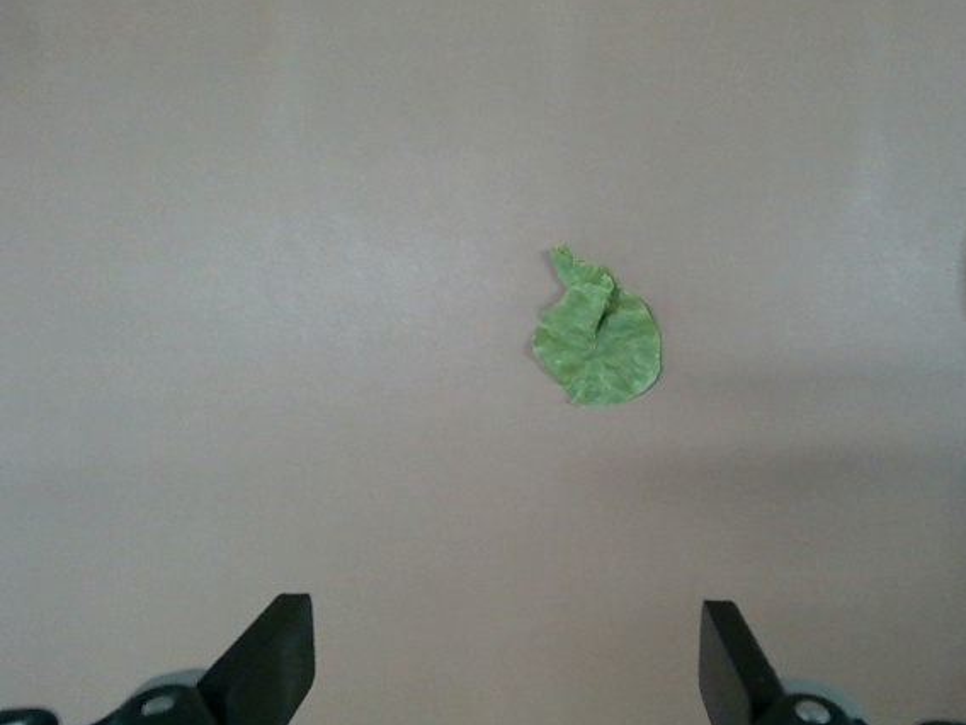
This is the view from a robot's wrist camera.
1. Would you say the green wrinkly lettuce near (596, 341) is left or right of the gripper?
Right
2. Seen from my wrist camera, is the green wrinkly lettuce near (596, 341) above or below my line, and how far, in mm?
Up: 62 mm
3. Where along the depth axis is the green wrinkly lettuce near (596, 341), counting from the camera, in mm?
591 mm
